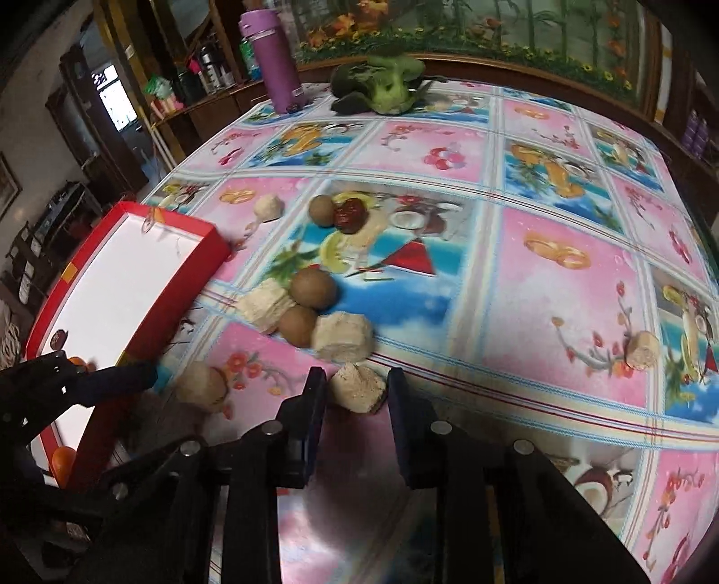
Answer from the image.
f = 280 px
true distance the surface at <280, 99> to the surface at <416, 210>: 15 inches.
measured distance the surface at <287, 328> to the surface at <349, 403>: 2 inches.
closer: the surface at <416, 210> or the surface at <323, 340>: The surface at <323, 340>.
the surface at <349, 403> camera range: 4 inches.
